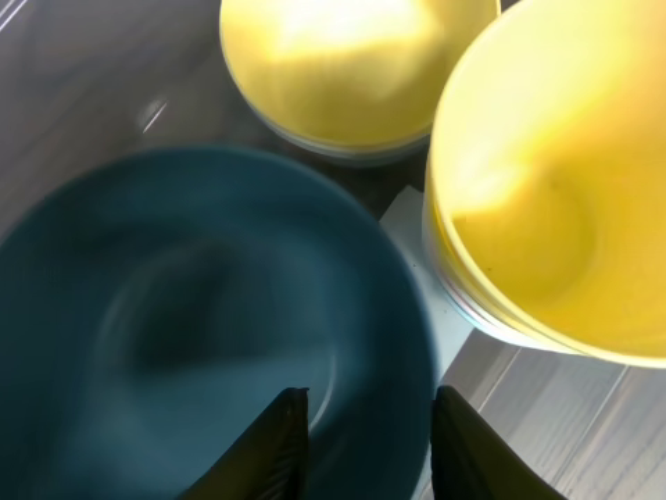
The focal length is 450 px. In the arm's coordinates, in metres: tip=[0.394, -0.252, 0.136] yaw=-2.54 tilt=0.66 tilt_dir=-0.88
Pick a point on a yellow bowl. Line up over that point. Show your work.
Yellow bowl: at (612, 179)
Going straight down, the gripper lands at: (372, 370)
Offset right in the image: about 0.081 m
Offset up in the image: about 0.067 m
Image right, in the arm's axes = (cos(yaw), sin(yaw)) = (cos(-2.54), sin(-2.54)) = (-0.824, -0.566)
Image up, in the arm's axes = (-sin(yaw), cos(yaw)) = (0.566, -0.824)
Move = offset right * image right + offset up * image up = 0.081 * (-0.824, -0.566) + 0.067 * (0.566, -0.824) = (-0.029, -0.101) m
Target = tip + move = (0.394, -0.252) + (-0.029, -0.101) = (0.365, -0.353) m
Length of the move = sqrt((-0.029)^2 + (-0.101)^2) = 0.105 m
Lined up before moving (within 0.02 m)? 0.105 >= 0.02, so no
